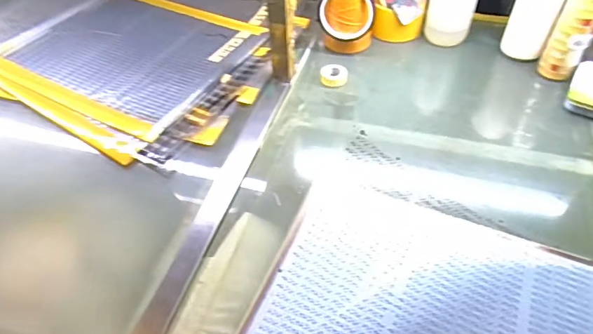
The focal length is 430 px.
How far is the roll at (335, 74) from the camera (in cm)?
68.7
